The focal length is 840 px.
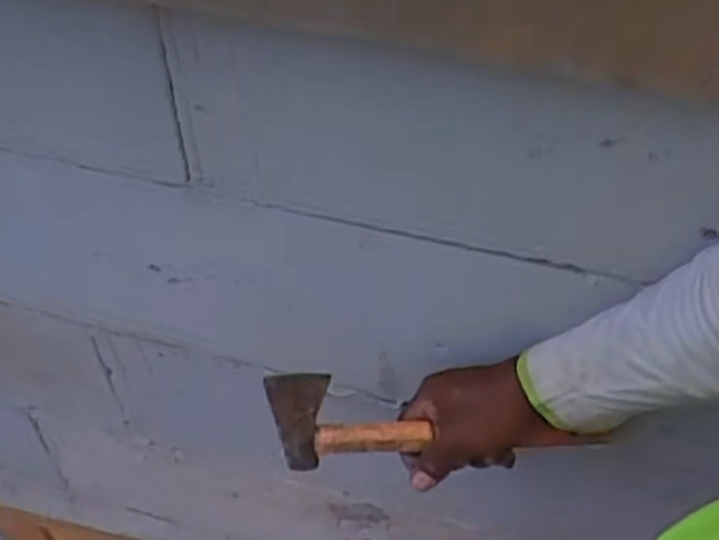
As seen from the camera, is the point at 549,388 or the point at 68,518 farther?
the point at 68,518

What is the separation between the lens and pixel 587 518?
844mm

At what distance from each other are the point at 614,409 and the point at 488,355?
126mm

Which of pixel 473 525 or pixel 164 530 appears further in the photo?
pixel 164 530

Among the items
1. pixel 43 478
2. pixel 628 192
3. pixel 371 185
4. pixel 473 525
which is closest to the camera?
pixel 628 192

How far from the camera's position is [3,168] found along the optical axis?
2.205 feet

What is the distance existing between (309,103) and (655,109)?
20.6cm

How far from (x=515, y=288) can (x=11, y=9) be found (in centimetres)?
38.6

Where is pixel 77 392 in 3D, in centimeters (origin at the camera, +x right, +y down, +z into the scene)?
(-30.8, 13.4, 91.9)

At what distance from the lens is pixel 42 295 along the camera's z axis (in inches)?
31.14

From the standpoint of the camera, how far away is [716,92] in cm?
43.0

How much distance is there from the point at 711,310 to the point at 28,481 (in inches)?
37.72

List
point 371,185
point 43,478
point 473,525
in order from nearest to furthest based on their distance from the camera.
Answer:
point 371,185, point 473,525, point 43,478

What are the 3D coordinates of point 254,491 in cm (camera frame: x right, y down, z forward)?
(-12.3, 26.0, 98.7)

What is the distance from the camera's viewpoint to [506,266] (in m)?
0.592

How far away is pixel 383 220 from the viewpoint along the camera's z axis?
59.7cm

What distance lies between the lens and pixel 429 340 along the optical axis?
0.680 m

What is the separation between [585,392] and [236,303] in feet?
0.993

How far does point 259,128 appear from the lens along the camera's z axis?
1.836 feet

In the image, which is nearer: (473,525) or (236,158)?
(236,158)

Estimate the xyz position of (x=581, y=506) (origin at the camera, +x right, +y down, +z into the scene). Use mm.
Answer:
(223, 236, 838)

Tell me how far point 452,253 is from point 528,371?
0.324 feet

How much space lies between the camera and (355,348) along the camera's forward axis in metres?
0.718
